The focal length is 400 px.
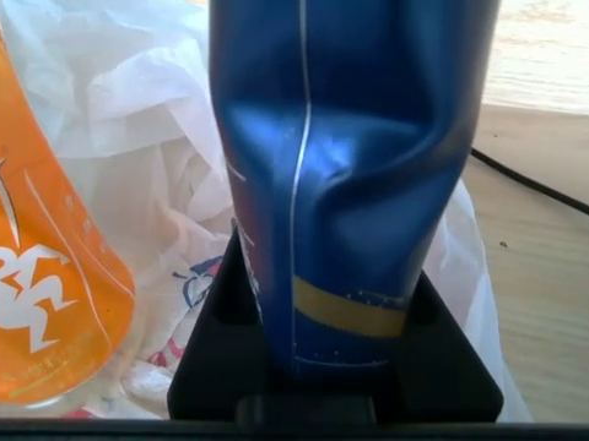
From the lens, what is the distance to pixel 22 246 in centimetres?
10.9

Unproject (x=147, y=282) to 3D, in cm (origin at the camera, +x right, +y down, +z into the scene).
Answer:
(-7.0, 3.0, 18.9)

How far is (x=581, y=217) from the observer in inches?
9.07

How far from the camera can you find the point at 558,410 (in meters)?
0.155

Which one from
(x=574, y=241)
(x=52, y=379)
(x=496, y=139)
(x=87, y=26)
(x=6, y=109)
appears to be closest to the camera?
(x=6, y=109)

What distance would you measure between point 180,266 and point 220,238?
0.025 m

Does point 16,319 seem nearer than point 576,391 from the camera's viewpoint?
Yes

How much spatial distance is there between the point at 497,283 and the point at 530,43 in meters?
0.209

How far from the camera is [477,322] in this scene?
139 mm

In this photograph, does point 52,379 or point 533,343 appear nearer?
point 52,379

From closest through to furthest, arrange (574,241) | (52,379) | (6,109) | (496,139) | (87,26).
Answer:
(6,109) < (52,379) < (87,26) < (574,241) < (496,139)

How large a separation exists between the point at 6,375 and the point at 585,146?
0.346 metres

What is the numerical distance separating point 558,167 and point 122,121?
10.46 inches

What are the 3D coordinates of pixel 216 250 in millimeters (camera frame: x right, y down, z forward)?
(-41, 16, 207)

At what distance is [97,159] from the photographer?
0.650 feet

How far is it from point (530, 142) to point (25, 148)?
11.81 inches

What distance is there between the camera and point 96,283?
5.45 inches

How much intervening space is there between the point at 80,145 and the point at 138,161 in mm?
28

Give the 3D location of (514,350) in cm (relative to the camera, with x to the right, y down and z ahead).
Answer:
(9.2, 5.5, 17.2)

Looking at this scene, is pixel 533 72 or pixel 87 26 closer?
pixel 87 26

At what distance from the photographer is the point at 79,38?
0.170 metres

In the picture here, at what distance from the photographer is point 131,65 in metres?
0.179

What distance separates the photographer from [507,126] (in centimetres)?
30.3
